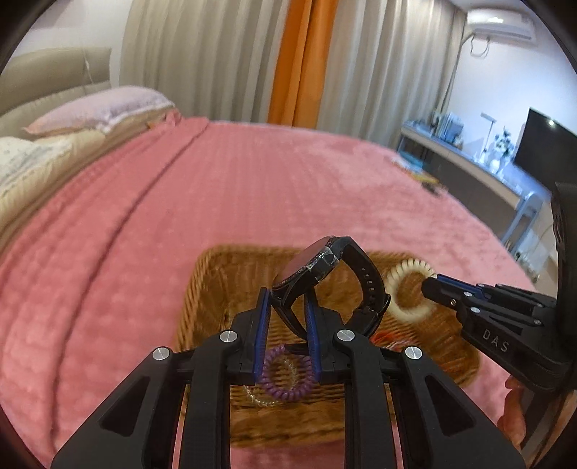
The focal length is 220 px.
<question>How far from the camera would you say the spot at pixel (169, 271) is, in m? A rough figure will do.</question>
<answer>0.26 m</answer>
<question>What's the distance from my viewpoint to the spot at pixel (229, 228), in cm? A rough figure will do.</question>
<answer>35 cm</answer>
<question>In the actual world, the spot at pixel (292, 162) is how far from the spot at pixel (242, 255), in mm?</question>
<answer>500 mm</answer>
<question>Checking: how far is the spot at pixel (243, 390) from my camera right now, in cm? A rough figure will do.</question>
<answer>16 cm</answer>
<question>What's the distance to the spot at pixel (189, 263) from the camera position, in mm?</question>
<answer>275 mm</answer>
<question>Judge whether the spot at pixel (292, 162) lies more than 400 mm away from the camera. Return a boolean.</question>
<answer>True</answer>
